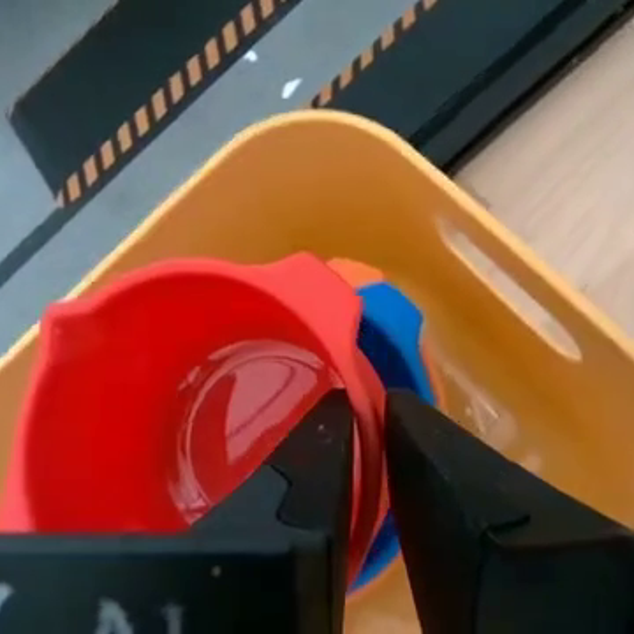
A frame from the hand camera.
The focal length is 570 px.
Check whether the red measuring cup at (194, 354) sits less than 10 cm away from the jaw tips. yes
